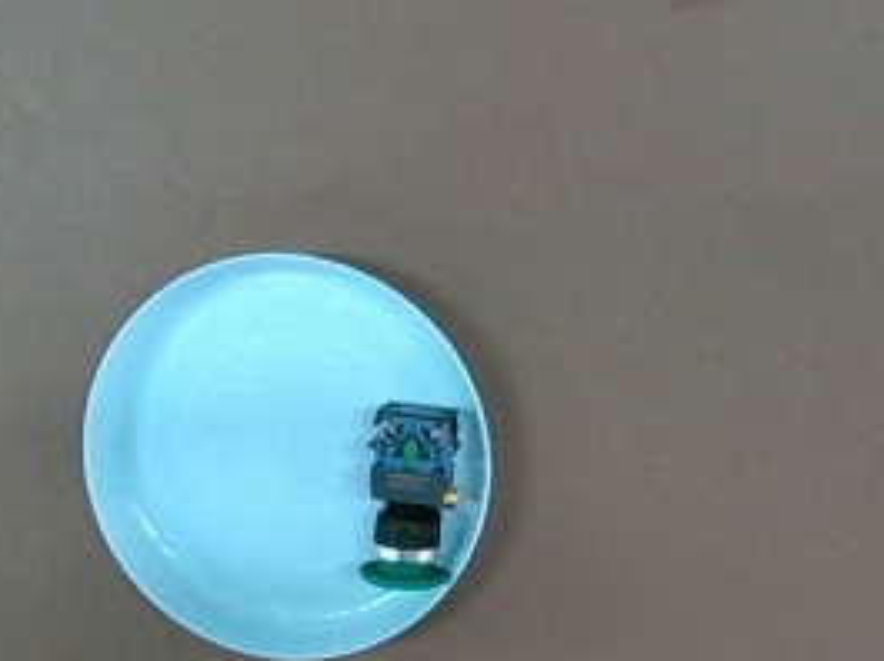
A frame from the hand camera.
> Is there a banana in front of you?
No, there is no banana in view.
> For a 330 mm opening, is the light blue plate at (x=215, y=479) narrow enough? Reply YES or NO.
YES
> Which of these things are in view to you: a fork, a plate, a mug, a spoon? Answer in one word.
Plate
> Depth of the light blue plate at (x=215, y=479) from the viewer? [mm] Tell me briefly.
About 593 mm.
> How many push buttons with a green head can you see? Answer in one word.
One
